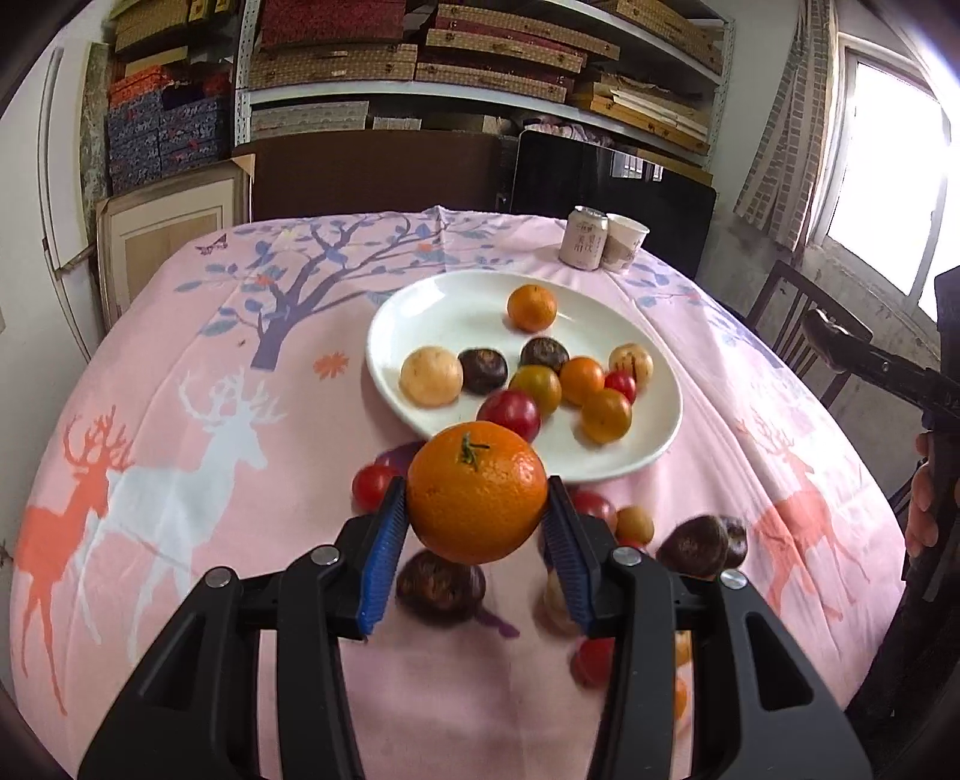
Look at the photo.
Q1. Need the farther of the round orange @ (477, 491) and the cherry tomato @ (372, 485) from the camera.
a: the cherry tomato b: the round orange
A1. a

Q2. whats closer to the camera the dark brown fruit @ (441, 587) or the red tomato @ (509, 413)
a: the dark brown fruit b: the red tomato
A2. a

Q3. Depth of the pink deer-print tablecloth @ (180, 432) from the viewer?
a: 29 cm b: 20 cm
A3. b

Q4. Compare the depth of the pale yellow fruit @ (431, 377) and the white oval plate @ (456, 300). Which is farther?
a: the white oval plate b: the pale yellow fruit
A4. a

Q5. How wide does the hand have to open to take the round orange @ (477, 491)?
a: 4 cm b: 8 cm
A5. a

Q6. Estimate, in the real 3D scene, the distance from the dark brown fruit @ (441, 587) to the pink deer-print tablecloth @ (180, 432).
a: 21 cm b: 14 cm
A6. a

